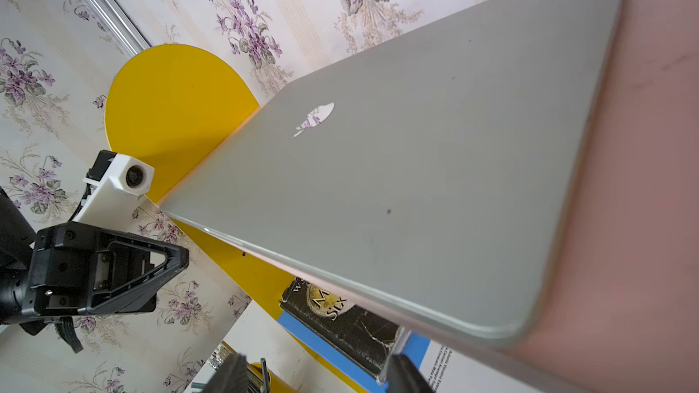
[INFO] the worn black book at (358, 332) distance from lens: 38cm
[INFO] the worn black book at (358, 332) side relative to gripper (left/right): Right
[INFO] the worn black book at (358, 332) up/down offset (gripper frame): 22cm down
